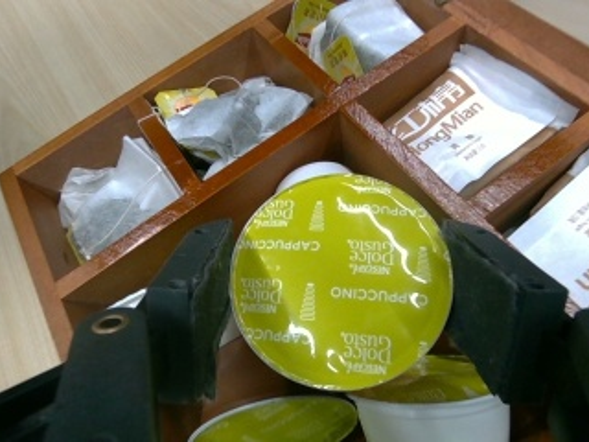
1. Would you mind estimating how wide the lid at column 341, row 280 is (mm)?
approx. 45 mm
